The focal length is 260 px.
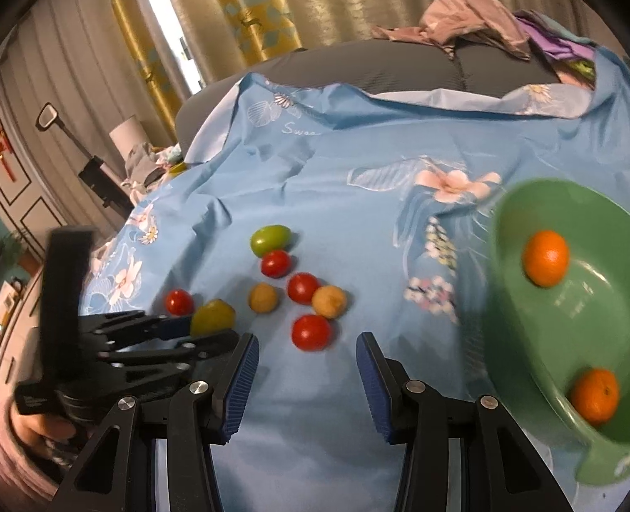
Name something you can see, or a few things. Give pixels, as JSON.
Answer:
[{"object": "green bowl", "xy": [520, 320]}]

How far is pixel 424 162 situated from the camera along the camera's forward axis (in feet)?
0.854

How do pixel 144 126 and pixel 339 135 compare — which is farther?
pixel 144 126

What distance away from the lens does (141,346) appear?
0.190 meters

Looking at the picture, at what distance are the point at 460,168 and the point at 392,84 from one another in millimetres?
297

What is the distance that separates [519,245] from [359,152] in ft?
0.938

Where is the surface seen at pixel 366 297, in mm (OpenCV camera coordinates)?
(42, 34, 203)

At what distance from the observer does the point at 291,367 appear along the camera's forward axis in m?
0.176

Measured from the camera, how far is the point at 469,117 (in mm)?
397

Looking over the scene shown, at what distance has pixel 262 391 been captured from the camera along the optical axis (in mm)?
167

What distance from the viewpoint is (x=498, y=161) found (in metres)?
0.271

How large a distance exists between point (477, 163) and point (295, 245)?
269 mm

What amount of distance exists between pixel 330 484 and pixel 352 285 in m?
0.156

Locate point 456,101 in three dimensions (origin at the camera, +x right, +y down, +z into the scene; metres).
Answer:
(0.283, -0.313, 0.387)

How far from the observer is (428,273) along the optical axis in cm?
16.9

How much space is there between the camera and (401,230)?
241mm

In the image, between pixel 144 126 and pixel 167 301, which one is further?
pixel 144 126

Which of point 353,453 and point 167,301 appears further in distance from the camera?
point 167,301
